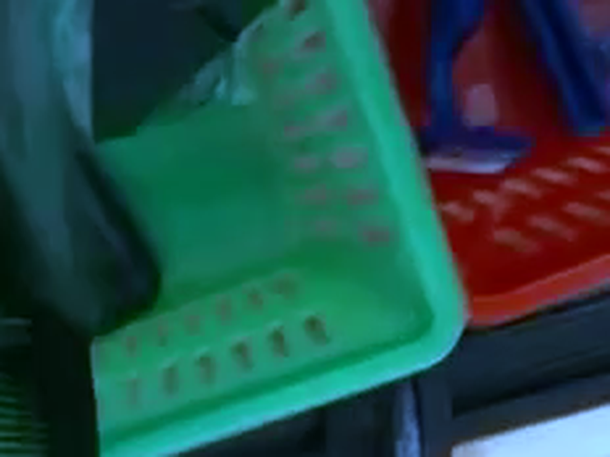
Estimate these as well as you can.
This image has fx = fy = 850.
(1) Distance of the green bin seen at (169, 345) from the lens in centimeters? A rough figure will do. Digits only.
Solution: 17
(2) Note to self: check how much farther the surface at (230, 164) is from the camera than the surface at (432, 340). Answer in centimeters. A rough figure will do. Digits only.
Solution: 5
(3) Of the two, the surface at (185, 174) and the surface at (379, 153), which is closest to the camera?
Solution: surface at (379, 153)
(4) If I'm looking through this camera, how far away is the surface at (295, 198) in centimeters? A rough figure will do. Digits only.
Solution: 19
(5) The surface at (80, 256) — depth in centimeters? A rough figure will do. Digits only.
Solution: 17
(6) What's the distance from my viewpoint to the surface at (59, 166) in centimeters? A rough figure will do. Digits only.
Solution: 16
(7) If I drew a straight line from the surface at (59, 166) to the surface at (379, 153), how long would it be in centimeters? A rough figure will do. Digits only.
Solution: 7
